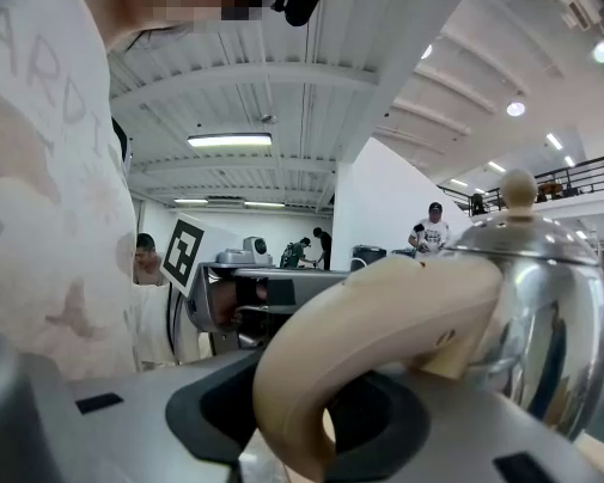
true distance point (298, 225) to point (220, 191):
2.33 m
range to point (160, 157):
2.83 m
camera depth of point (300, 226):
5.24 m
